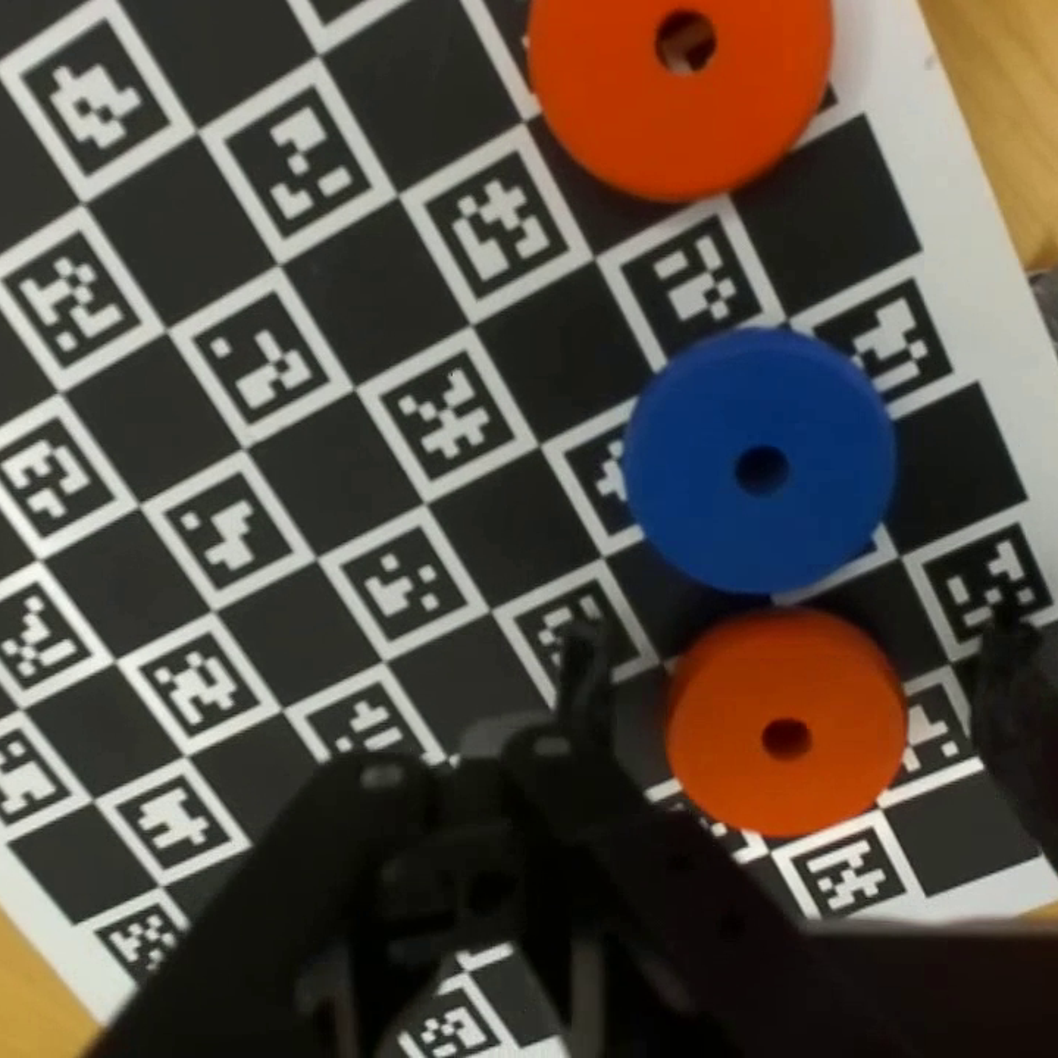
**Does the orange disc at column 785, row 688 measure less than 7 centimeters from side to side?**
yes

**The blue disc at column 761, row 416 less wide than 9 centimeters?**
yes

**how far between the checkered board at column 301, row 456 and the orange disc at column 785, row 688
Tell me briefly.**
Close to 8.0 centimeters.

